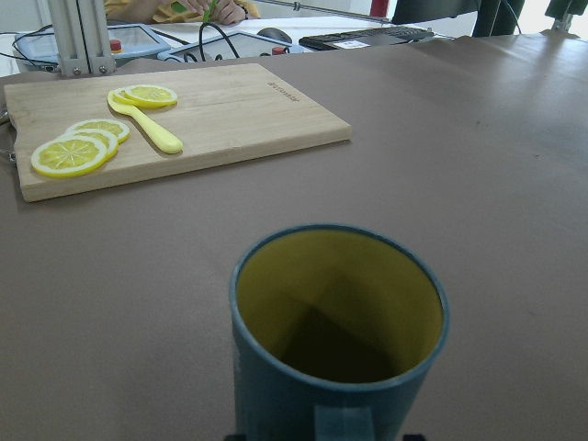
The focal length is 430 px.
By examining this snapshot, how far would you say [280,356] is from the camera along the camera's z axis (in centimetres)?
22.3

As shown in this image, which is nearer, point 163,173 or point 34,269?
point 34,269

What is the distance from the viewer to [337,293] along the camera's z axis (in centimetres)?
20.7

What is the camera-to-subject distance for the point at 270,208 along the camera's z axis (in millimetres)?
366

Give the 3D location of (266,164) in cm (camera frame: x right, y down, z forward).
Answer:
(-2.8, -5.8, 42.6)

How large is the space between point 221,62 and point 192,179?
351 millimetres

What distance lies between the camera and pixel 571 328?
28.3cm

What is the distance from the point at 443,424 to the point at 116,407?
167 millimetres

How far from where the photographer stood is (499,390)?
241 millimetres

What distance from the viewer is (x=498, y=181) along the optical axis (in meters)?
0.439

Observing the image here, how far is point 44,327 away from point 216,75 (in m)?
0.419

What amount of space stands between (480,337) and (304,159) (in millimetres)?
244

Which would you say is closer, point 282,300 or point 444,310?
point 444,310

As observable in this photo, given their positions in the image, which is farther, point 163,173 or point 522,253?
point 163,173

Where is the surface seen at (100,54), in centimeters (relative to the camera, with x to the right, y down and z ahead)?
(-25.7, -22.3, 56.6)

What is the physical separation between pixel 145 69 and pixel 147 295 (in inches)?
16.83

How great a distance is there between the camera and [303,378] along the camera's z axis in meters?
0.128

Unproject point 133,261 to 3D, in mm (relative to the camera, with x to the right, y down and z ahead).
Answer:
(-112, 27, 299)

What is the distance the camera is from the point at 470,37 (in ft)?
3.235

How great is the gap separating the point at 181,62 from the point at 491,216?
49.1 centimetres

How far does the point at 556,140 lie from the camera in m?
0.539

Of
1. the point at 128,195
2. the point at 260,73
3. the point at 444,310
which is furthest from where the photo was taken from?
the point at 260,73

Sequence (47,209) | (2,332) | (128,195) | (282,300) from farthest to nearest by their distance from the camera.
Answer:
(128,195) → (47,209) → (2,332) → (282,300)
